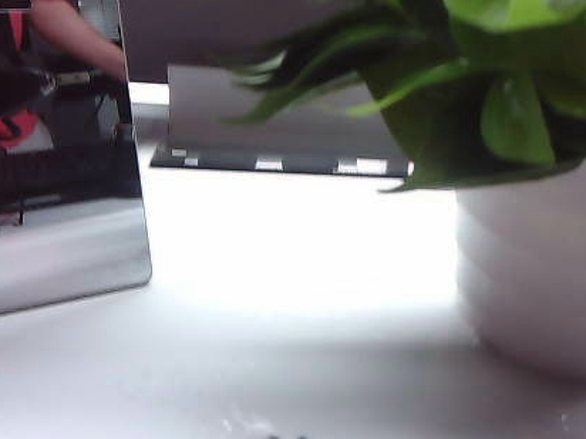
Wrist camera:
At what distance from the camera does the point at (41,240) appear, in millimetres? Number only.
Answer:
375
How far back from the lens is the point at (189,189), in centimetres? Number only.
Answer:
51.1
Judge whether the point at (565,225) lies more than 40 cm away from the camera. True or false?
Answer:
false
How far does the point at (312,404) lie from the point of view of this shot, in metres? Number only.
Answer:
0.316
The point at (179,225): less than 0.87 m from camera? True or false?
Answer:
true
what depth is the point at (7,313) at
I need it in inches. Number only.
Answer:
14.9
